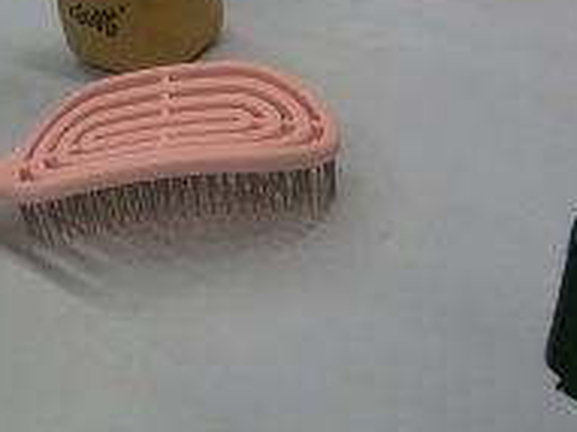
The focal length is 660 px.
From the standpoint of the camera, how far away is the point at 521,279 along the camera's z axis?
0.679 ft

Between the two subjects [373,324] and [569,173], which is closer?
[373,324]

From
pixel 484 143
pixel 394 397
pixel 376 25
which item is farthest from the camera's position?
pixel 376 25

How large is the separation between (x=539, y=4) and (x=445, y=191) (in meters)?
0.156

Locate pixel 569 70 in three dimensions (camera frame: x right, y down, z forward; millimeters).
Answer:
(113, -60, 292)

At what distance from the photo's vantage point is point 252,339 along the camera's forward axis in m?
0.194

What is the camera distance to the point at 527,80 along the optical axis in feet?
0.949

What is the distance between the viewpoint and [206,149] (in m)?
0.211

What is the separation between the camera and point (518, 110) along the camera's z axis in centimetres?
27.3

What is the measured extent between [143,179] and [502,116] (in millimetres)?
144

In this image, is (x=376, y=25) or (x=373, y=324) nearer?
(x=373, y=324)

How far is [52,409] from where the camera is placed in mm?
177

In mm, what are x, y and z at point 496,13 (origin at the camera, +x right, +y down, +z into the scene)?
(99, -99, 339)

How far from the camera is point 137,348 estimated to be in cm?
19.3

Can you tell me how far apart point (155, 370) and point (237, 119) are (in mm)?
87

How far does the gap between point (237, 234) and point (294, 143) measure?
0.038m

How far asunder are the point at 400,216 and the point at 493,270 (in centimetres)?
3.5

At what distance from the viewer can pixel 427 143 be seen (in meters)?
0.260

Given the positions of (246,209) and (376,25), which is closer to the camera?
(246,209)

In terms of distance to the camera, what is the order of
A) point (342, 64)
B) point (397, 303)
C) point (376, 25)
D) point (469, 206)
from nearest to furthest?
point (397, 303), point (469, 206), point (342, 64), point (376, 25)

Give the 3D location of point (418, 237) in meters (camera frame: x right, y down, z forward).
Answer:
(0.040, 0.007, 0.222)

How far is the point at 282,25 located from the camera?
1.153 ft

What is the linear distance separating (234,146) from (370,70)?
117 mm
